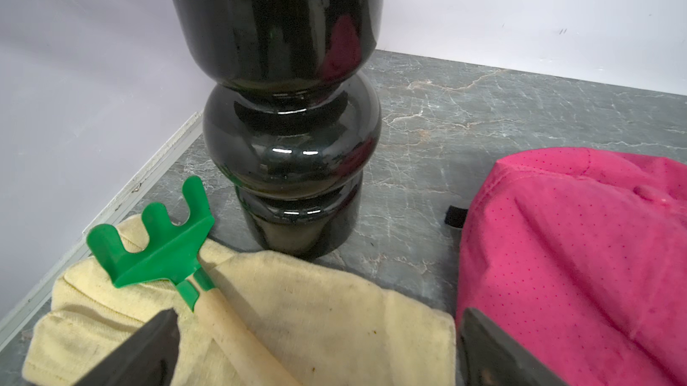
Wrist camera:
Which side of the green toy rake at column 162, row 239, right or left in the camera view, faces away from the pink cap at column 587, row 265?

left

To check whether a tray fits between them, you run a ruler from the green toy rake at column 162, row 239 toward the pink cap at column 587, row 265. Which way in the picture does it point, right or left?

right

